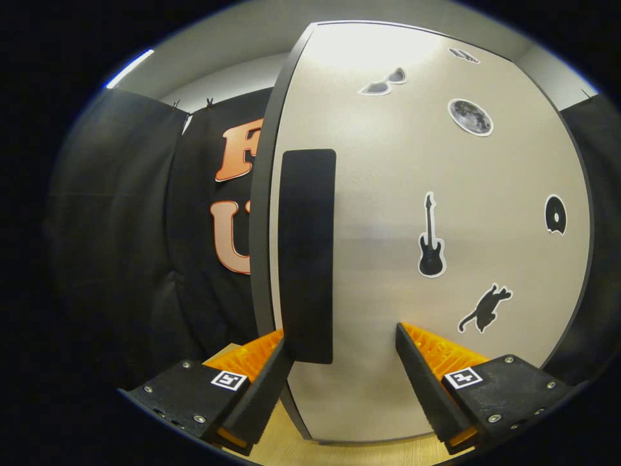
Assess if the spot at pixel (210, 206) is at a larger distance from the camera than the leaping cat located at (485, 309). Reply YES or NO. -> YES.
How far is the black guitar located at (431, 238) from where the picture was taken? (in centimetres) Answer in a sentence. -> The z-distance from the camera to the black guitar located at (431, 238) is 14.0 cm.
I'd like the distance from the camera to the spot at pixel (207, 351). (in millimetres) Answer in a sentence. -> Relative to the camera, the spot at pixel (207, 351) sits at a depth of 659 mm.
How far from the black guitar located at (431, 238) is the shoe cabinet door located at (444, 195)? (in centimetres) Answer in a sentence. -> Taking depth into account, the shoe cabinet door located at (444, 195) and the black guitar located at (431, 238) are 4.1 cm apart.
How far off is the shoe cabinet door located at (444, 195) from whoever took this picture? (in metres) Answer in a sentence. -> The depth of the shoe cabinet door located at (444, 195) is 0.139 m.
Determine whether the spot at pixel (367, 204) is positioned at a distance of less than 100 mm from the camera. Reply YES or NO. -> NO.
